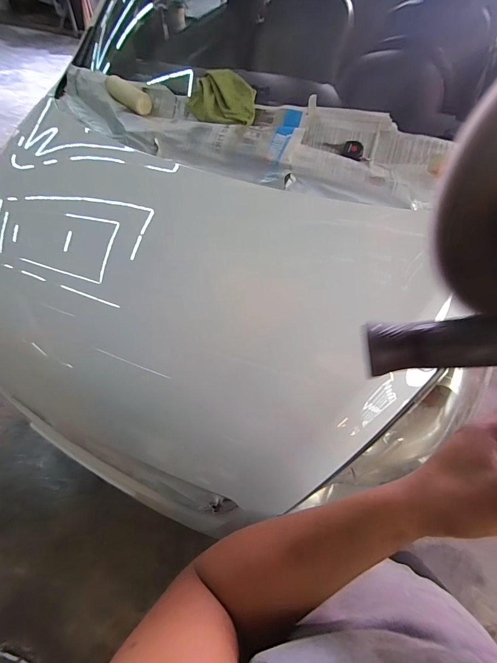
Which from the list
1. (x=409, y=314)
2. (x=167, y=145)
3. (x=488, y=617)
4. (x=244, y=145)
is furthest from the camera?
(x=488, y=617)

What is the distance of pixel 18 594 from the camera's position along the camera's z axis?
116.0 centimetres

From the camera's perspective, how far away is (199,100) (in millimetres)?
822

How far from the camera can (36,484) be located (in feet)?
4.293

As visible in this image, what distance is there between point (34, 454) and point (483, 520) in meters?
1.709

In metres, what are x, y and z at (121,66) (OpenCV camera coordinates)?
(-0.486, -1.020, 1.177)

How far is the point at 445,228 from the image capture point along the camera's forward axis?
0.735ft

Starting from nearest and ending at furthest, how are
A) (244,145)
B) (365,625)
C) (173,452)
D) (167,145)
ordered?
1. (365,625)
2. (173,452)
3. (244,145)
4. (167,145)

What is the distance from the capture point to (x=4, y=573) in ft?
3.869

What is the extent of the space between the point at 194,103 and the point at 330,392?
83.6 centimetres

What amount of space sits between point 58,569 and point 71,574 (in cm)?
5.2

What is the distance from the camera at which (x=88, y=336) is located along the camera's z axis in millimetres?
1227

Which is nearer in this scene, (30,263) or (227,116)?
(227,116)

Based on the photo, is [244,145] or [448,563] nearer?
[244,145]

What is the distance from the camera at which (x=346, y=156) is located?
725 mm

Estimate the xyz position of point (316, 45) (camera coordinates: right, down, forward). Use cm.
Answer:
(41.8, -175.6, 188.2)

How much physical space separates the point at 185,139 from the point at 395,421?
0.820 metres

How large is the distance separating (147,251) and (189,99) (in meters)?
1.392

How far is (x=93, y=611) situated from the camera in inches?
46.33

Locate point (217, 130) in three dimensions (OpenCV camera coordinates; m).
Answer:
(-0.078, -0.500, 0.763)

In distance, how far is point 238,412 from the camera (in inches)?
27.33

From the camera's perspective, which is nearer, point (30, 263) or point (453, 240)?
point (453, 240)

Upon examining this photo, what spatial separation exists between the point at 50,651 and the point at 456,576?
4.914 feet
